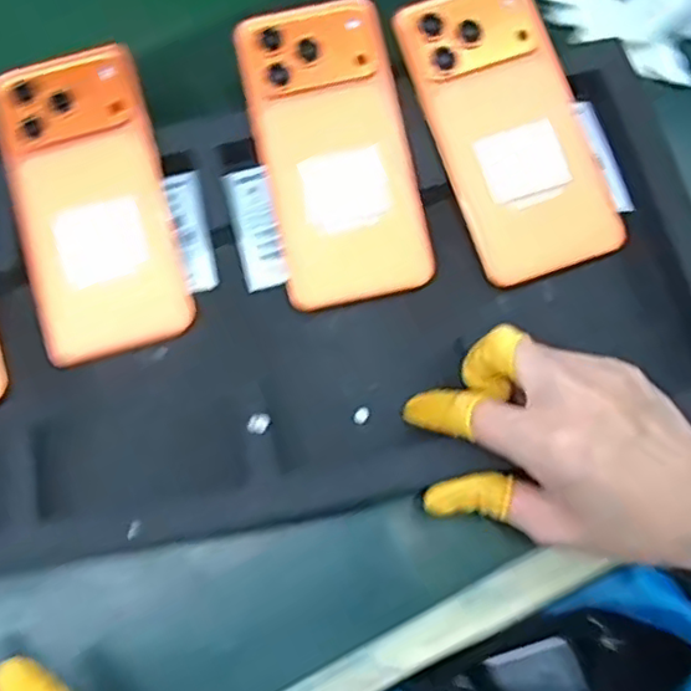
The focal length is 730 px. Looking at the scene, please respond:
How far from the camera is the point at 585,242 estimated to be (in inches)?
15.40

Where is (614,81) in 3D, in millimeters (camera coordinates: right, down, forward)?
(145, -144, 407)

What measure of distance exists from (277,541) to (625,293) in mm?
223

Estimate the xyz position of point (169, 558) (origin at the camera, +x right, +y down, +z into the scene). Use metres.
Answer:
(-0.087, 0.105, 0.360)

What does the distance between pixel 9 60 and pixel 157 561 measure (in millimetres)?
644

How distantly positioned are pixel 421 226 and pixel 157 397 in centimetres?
16.5

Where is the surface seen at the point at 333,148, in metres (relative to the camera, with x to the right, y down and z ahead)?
(-0.007, -0.105, 0.387)

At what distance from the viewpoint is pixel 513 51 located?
39.8 cm

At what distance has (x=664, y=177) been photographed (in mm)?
396

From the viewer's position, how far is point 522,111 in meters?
0.399

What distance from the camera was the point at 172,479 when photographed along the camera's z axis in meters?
0.370

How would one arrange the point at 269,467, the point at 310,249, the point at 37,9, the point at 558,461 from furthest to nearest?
the point at 37,9 > the point at 310,249 > the point at 269,467 > the point at 558,461

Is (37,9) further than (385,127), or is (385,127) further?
(37,9)

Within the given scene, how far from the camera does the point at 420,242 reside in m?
0.389

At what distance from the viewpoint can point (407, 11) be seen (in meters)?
0.395

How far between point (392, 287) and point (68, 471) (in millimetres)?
191

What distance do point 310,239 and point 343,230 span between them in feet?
0.060

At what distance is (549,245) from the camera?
390 millimetres

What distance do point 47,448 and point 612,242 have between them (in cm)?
31.0

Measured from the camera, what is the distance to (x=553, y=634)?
428mm

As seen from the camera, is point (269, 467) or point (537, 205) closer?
point (269, 467)

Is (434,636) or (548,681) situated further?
(548,681)

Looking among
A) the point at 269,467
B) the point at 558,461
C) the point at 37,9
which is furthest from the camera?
the point at 37,9
